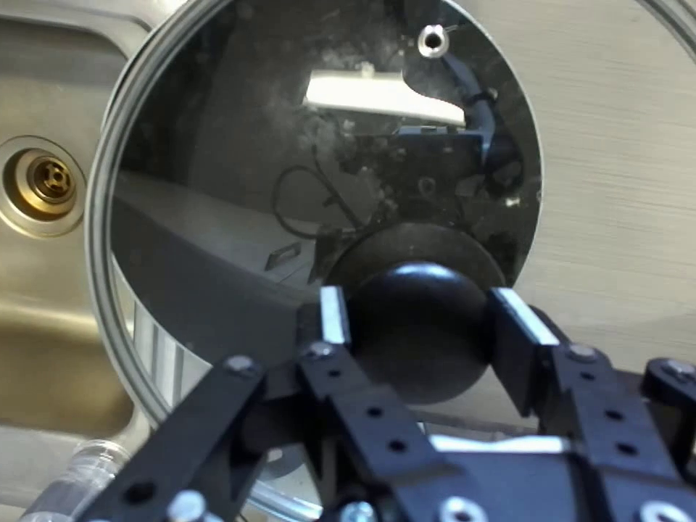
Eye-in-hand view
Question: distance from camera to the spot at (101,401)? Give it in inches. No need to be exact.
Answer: 21 inches

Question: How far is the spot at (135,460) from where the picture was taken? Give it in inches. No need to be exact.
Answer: 3 inches

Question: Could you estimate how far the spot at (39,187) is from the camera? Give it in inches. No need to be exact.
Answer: 24 inches

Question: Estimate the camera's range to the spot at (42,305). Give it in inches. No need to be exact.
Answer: 25 inches

